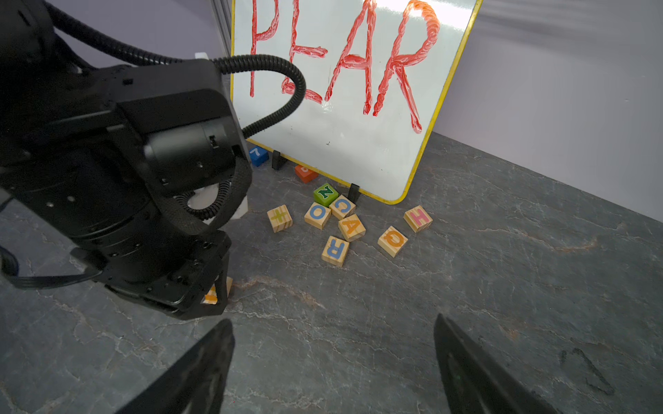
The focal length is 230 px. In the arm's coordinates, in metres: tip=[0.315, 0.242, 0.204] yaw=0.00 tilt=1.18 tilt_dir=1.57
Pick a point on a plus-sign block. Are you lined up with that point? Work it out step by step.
Plus-sign block: pixel (279, 214)
Where the gripper would land if lowered vertically: (330, 384)
Offset right in the image ≈ -0.080 m
Offset up in the image ≈ 0.189 m
Image right, in the arm's axes = (cos(yaw), sin(yaw)) = (cos(0.00), sin(0.00)) = (1.000, 0.000)
Image up, in the arm's axes = (-sin(yaw), cos(yaw)) = (0.000, 1.000)
Move = offset right × image right + offset up × image up = -0.080 × (1.000, 0.000) + 0.189 × (0.000, 1.000) = (-0.080, 0.189) m
Goal = tip + move = (0.315, 0.242) + (-0.080, 0.189) = (0.235, 0.431) m
Distance to move = √((-0.080)² + 0.189²) = 0.205 m
Lined up (within 0.02 m)? 0.205 ≥ 0.02, so no
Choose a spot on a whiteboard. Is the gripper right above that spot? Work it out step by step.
Whiteboard: pixel (360, 140)
Where the gripper would land if lowered vertically: (330, 384)
Offset right in the image ≈ 0.038 m
Offset up in the image ≈ 0.266 m
Image right, in the arm's axes = (cos(yaw), sin(yaw)) = (cos(0.00), sin(0.00)) = (1.000, 0.000)
Image up, in the arm's axes = (-sin(yaw), cos(yaw)) = (0.000, 1.000)
Move = offset right × image right + offset up × image up = 0.038 × (1.000, 0.000) + 0.266 × (0.000, 1.000) = (0.038, 0.266) m
Goal = tip + move = (0.315, 0.242) + (0.038, 0.266) = (0.353, 0.508) m
Distance to move = √(0.038² + 0.266²) = 0.269 m
Lined up (within 0.02 m)? 0.269 ≥ 0.02, so no
